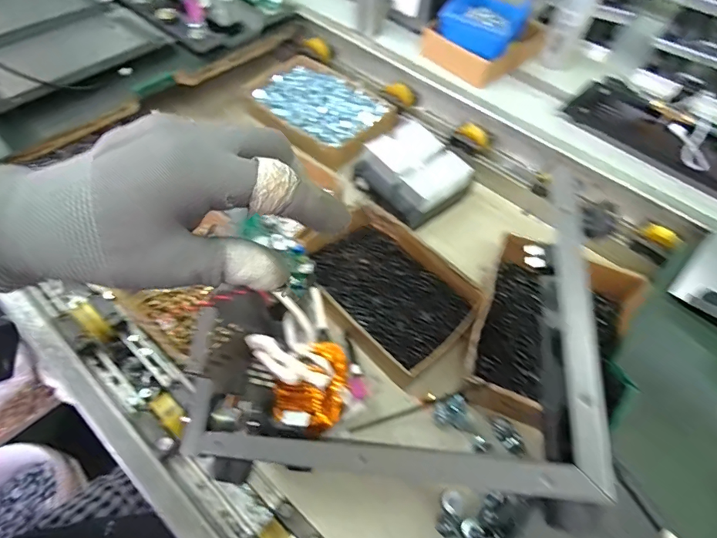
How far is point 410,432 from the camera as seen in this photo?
1.477ft

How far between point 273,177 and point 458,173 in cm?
44.5

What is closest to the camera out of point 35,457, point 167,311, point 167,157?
point 167,157

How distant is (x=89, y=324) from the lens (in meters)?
0.448

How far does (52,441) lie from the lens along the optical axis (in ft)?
3.285

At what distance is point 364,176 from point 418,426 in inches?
13.96

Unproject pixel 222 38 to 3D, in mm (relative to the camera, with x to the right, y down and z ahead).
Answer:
(-217, -368, 682)

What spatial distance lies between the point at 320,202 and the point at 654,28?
82.8 cm

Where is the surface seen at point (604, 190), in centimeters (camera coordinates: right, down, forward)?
(34.2, -10.9, 59.4)

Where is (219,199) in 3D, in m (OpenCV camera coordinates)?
(-0.060, -0.030, 0.185)

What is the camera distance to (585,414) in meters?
0.233

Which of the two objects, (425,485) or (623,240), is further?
(623,240)

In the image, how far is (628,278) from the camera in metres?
0.528

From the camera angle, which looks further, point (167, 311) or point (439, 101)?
point (439, 101)

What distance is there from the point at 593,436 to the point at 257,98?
2.201 feet

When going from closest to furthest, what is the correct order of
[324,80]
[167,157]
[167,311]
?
1. [167,157]
2. [167,311]
3. [324,80]

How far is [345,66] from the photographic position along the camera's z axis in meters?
0.783

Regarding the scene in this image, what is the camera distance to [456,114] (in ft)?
2.331

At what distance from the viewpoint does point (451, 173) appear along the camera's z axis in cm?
58.9

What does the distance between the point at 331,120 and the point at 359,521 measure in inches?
21.68

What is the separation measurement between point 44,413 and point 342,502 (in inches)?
27.89

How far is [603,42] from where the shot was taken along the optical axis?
0.779 m

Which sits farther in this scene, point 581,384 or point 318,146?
point 318,146
